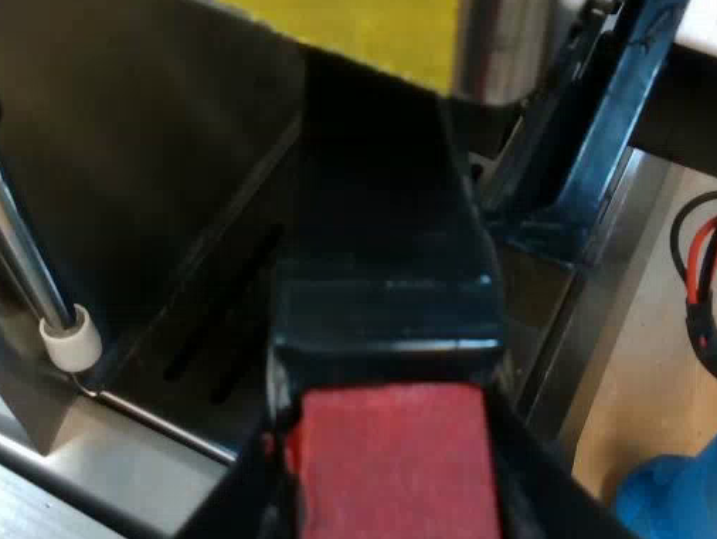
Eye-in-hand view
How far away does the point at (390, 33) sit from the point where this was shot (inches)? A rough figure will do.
3 inches
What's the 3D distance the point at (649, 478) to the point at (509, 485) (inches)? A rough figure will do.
8 inches
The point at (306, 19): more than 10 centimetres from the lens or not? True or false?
False
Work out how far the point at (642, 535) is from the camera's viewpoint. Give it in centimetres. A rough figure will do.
27 centimetres
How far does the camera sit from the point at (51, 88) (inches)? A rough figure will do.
7 inches
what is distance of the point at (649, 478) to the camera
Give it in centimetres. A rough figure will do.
28 centimetres
